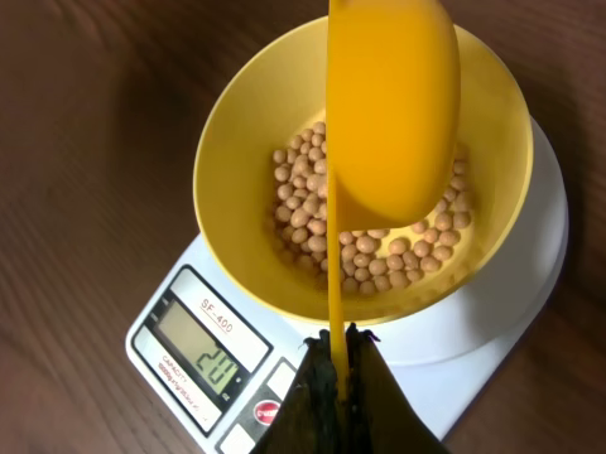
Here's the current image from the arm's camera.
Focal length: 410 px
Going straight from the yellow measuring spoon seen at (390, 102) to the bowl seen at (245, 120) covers 95 mm.
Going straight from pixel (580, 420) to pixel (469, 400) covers 51 mm.
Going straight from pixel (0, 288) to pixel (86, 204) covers 81 mm.
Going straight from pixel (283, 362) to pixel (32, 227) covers 217 mm.
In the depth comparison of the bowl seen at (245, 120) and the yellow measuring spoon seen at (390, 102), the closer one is the yellow measuring spoon.
